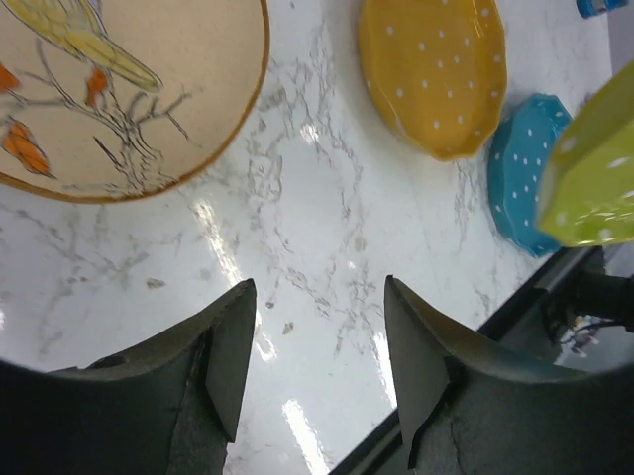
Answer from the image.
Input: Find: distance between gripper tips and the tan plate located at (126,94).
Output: 15.7 centimetres
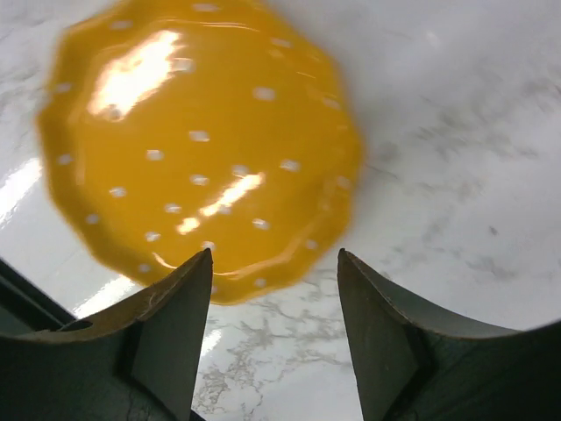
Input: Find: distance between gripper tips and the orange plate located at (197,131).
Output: 10.3 centimetres
